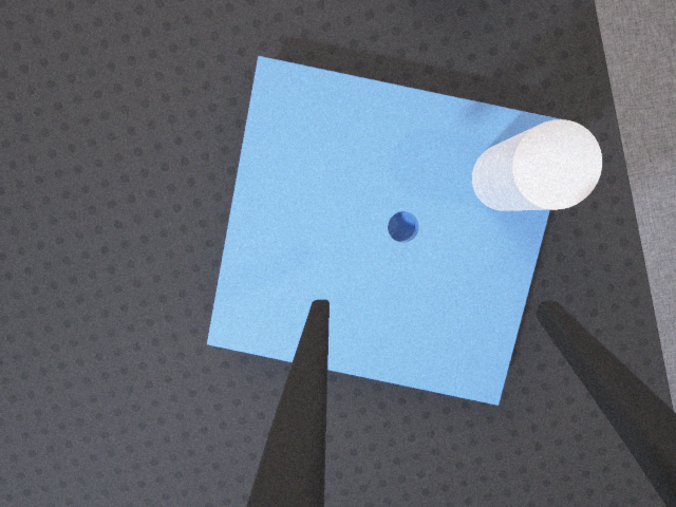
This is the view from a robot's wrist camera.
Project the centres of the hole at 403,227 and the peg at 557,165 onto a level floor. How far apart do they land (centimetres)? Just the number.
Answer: 6.5
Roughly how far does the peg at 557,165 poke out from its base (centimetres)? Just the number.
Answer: 5.4
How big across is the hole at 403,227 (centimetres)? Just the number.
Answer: 1.8
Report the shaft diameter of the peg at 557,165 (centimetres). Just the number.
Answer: 3.9
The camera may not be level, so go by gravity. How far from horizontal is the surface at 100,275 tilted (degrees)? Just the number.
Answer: 0
